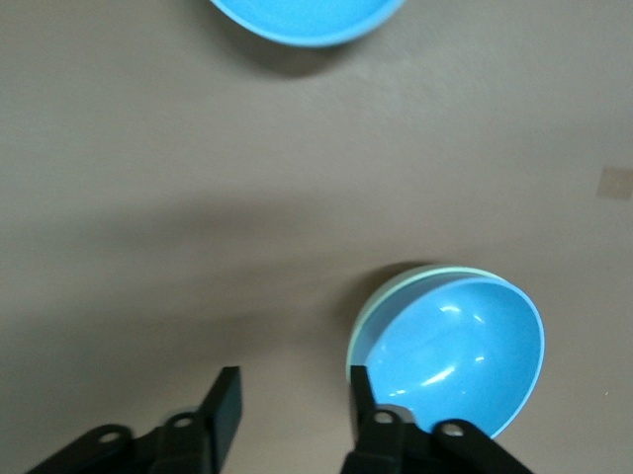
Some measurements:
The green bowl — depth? 248 millimeters or so.
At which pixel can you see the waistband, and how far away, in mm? This photo doesn't show any waistband.
